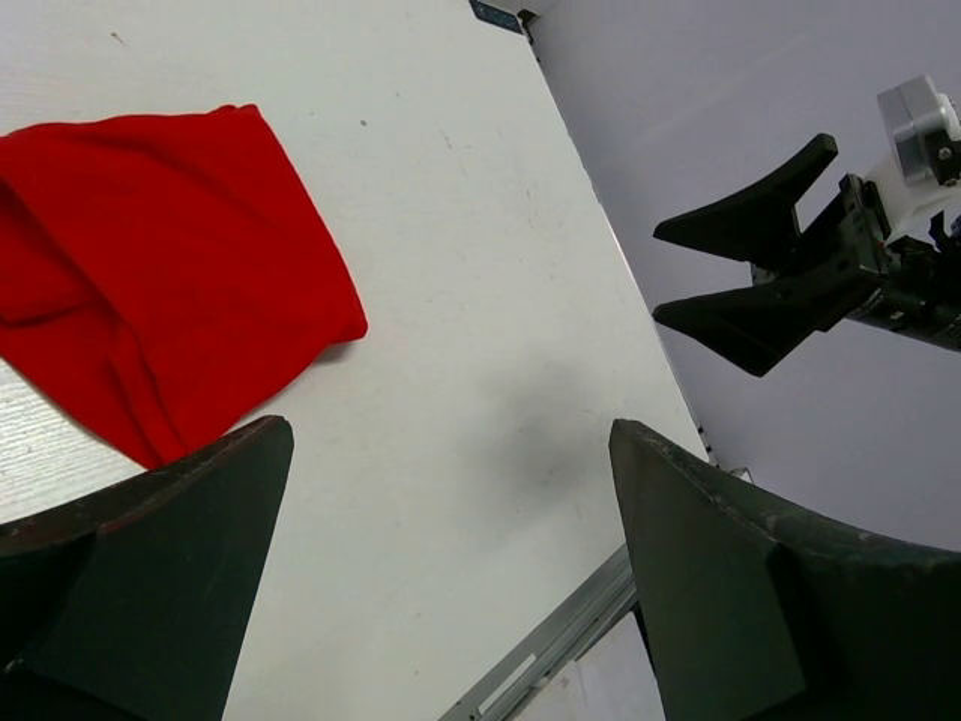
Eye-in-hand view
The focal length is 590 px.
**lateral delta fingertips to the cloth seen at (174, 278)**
Left: 16.8 cm.

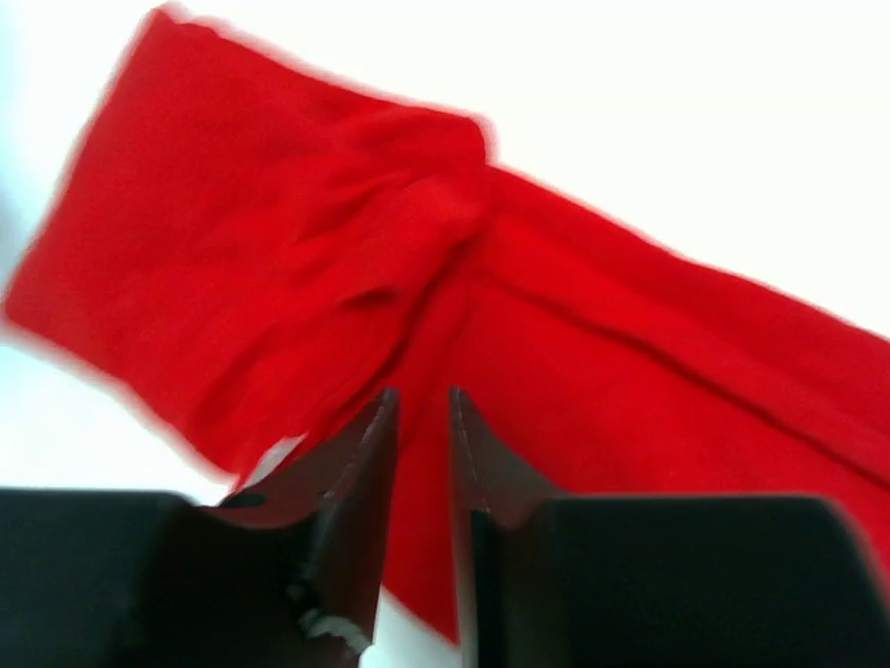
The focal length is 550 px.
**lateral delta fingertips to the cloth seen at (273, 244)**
Left: 6.1 cm.

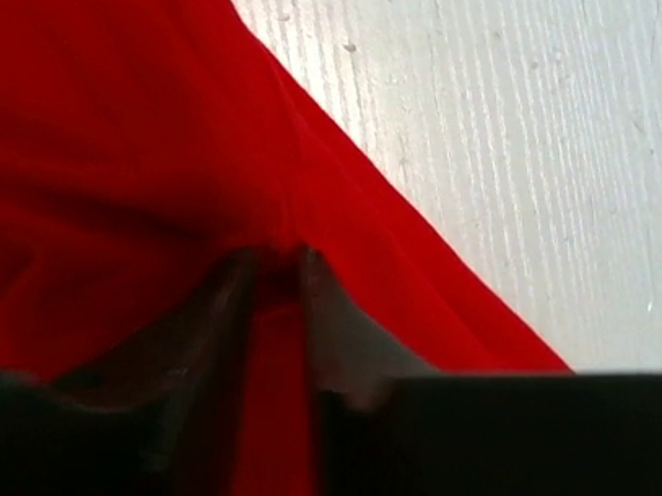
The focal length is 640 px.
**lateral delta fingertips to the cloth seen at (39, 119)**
Left: 4.9 cm.

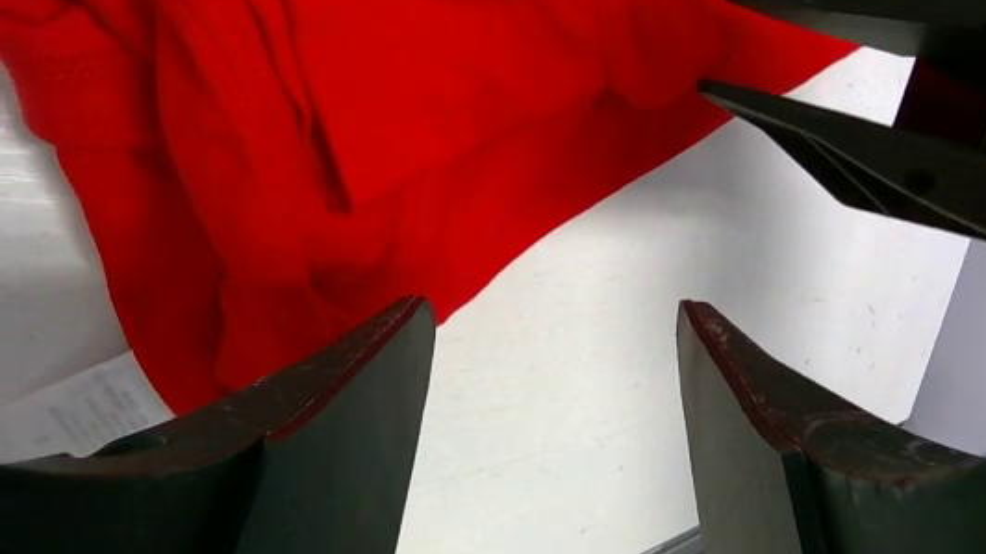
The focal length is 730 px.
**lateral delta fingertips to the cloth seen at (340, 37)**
Left: 5.4 cm.

